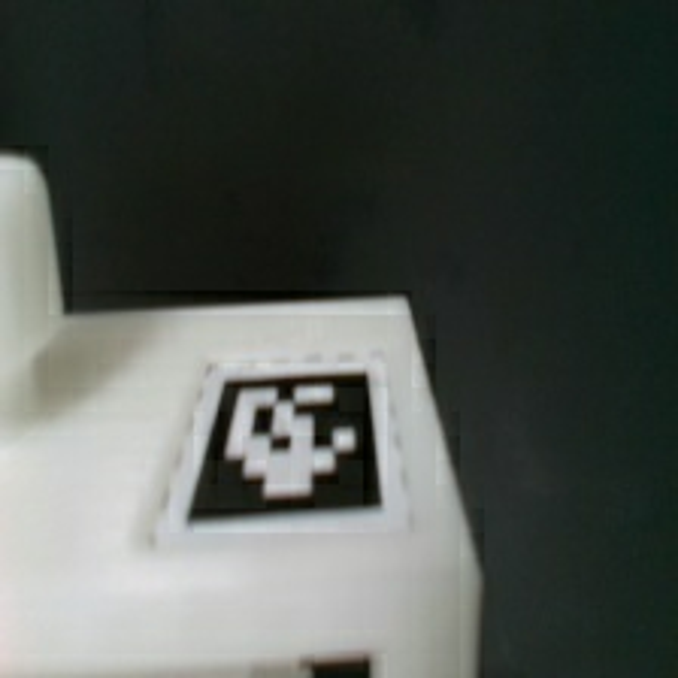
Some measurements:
Q1. How far into the scene is the surface at x=289, y=234, counting from the camera?
A1. About 13.2 cm

Q2. What's the depth of the surface at x=92, y=74 in this frame?
A2. About 12.2 cm

Q3. In this picture, how far from the camera is the surface at x=301, y=219?
A3. About 13.1 cm

